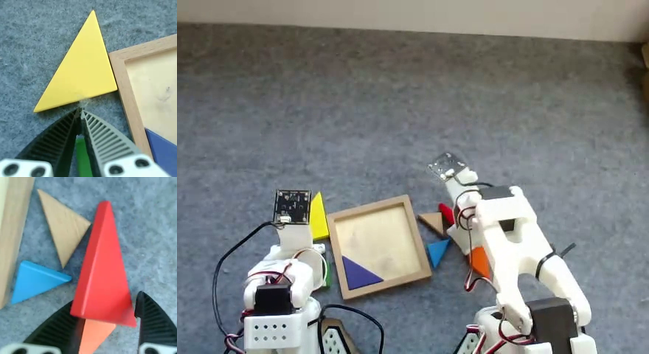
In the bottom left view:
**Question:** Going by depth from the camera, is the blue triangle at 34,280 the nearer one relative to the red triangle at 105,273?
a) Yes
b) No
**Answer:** b

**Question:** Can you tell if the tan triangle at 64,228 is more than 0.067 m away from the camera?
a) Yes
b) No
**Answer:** a

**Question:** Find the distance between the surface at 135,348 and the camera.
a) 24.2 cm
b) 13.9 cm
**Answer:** b

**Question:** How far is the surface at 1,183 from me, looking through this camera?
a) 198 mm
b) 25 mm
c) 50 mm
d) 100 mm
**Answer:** d

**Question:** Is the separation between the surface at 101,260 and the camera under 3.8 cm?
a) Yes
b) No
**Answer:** b

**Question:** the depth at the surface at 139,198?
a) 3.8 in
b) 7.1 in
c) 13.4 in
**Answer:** a

